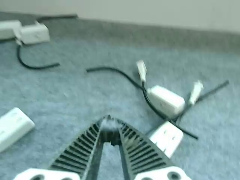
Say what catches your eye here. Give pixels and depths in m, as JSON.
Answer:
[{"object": "white socket", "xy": [165, 100], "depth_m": 0.236}, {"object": "low socket", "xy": [168, 137], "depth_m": 0.207}]

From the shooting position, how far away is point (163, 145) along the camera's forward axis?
0.20 meters

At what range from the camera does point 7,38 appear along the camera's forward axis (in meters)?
0.35

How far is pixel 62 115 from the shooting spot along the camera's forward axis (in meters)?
0.24

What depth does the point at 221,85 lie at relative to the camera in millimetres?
310

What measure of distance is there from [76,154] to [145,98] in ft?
0.61

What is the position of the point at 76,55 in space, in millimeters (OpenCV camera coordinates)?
(-96, -69, 333)

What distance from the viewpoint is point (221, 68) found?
1.130 feet

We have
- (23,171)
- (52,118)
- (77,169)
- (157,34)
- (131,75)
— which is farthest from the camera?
(157,34)

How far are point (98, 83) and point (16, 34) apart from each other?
203mm

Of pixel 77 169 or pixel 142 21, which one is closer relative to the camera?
pixel 77 169

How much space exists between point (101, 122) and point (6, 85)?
0.23 m

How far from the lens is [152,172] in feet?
0.25

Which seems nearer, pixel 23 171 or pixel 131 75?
pixel 23 171

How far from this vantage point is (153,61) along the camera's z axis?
0.34 metres

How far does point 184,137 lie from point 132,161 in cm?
16.7

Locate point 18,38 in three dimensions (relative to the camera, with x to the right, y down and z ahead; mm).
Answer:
(-209, -104, 334)

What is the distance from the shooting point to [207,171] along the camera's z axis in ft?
0.67
